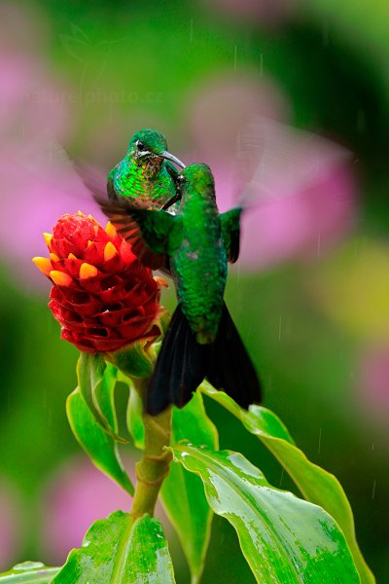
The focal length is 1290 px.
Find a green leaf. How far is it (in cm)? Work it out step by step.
Location: (271, 522)
Endpoints: (176, 446), (357, 582)
Span in pixels = √((357 − 176)² + (582 − 446)²) = 226 px
Actual span ≈ 10.3 cm
Distance = focal length × actual span / span in pixels = 1290 × 10.3 / 226 = 58.8 cm
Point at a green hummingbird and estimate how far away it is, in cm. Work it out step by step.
Location: (194, 291)
Endpoints: (181, 172), (218, 388)
Span in pixels = √((218 − 181)² + (388 − 172)²) = 219 px
Actual span ≈ 10.2 cm
Distance = focal length × actual span / span in pixels = 1290 × 10.2 / 219 = 60.1 cm
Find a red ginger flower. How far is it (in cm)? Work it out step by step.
Location: (98, 286)
Endpoints: (61, 218), (129, 342)
Span in pixels = √((129 − 61)² + (342 − 218)²) = 141 px
Actual span ≈ 6.5 cm
Distance = focal length × actual span / span in pixels = 1290 × 6.5 / 141 = 59.5 cm
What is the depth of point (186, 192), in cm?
59.9
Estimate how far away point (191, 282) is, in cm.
60.0
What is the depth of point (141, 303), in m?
0.603
